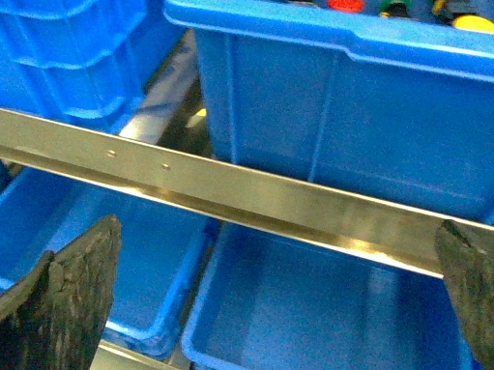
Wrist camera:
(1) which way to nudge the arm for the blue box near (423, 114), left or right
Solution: Right.
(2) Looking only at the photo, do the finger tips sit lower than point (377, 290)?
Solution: No.
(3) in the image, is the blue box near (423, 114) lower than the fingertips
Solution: No.
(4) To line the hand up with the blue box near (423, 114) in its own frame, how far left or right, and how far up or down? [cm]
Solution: 10.3 cm right, 3.2 cm down.
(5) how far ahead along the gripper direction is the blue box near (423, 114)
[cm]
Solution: Approximately 13.2 cm.
